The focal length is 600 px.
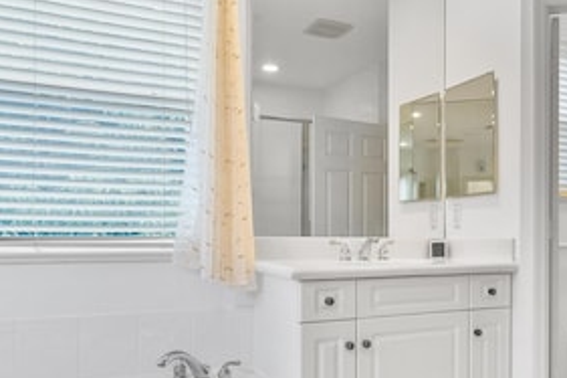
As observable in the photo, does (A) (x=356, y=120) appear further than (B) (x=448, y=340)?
Yes

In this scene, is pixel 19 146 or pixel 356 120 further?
pixel 356 120

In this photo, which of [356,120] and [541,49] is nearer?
[541,49]

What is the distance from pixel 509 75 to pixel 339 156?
2.83 feet

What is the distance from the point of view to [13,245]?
2.40m

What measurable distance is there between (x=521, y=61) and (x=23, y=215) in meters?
2.02

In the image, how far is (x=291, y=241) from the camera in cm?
271

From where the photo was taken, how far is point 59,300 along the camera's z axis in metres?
2.38

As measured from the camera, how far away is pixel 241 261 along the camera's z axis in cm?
238

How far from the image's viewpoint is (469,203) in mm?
2772

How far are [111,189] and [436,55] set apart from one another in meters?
1.64

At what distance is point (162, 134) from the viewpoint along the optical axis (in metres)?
2.61

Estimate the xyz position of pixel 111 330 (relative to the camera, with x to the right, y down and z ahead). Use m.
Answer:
(-0.61, 0.53, 2.42)

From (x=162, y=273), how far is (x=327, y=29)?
1.32 m

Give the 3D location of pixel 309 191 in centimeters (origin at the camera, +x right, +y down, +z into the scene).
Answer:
(13, 1, 277)

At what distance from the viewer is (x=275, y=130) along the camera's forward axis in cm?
272

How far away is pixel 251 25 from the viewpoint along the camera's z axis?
2.70 meters

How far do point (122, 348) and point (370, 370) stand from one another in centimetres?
94

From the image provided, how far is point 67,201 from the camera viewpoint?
8.15 ft

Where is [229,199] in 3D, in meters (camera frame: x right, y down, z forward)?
(-0.19, 0.04, 2.42)

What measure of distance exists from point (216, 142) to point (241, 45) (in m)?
0.47
